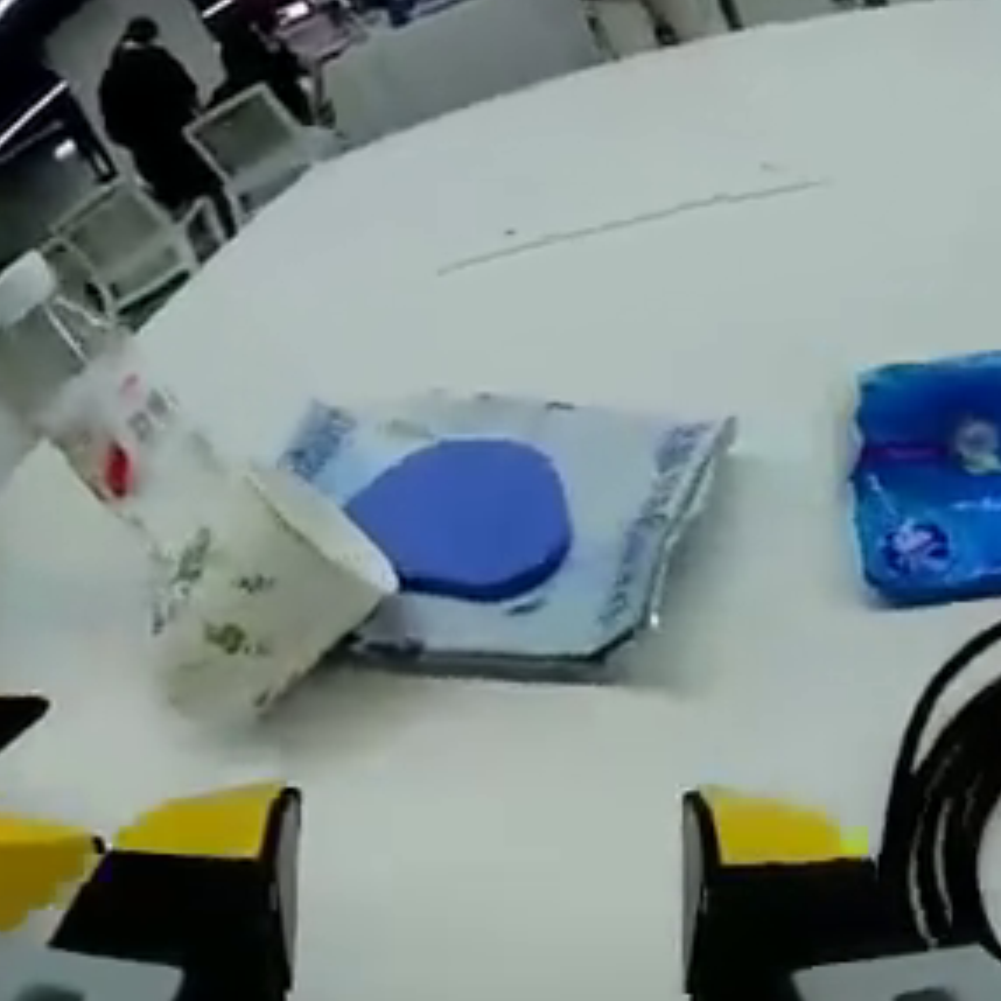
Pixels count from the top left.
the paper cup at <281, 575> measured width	0.058 m
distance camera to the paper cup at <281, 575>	0.226 m
